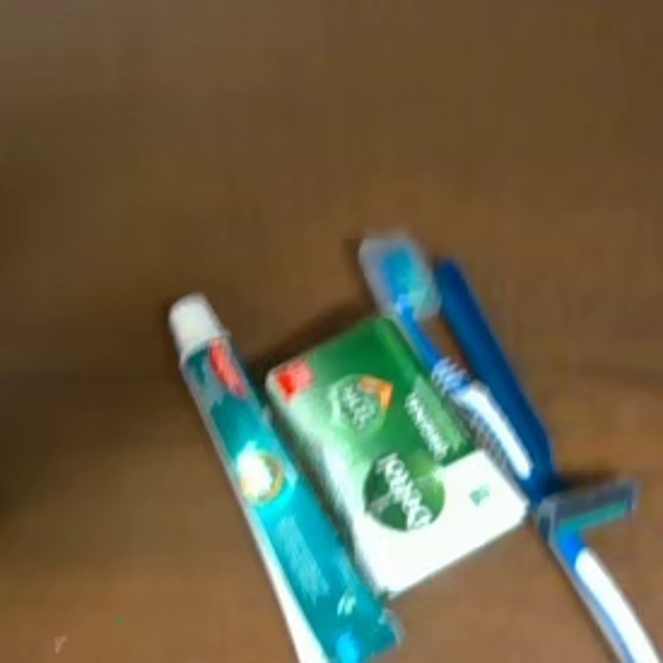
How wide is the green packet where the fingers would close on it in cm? 5.1 cm
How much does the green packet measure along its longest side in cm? 8.6 cm
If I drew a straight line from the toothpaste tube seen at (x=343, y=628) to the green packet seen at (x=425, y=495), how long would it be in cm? 5.2 cm
